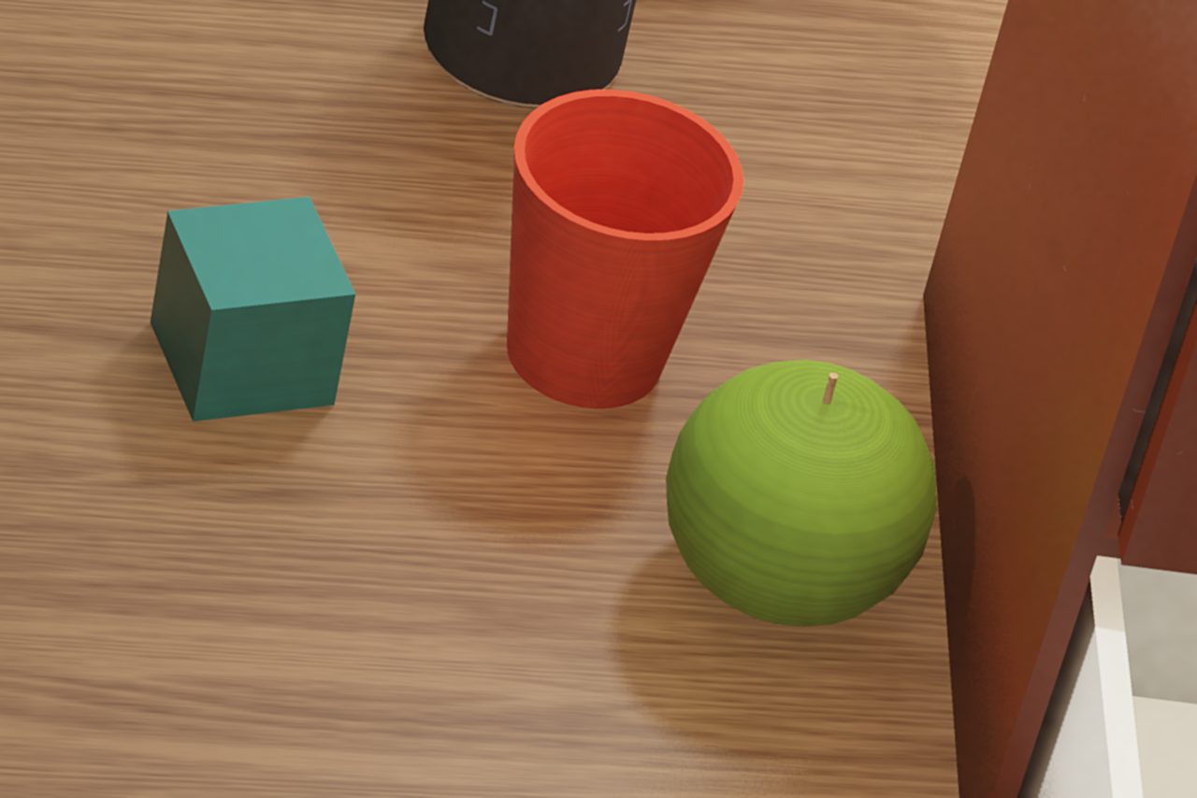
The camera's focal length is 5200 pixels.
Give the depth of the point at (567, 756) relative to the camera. 4.8 ft
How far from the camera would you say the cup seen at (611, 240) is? 5.0 ft
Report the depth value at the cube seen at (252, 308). 5.0 ft
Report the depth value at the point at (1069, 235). 4.7 ft
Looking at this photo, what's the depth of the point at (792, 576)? 4.9 ft
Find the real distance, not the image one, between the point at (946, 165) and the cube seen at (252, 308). 0.9 ft
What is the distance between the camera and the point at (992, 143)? 5.1 ft
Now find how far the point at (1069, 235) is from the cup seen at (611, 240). 0.5 ft
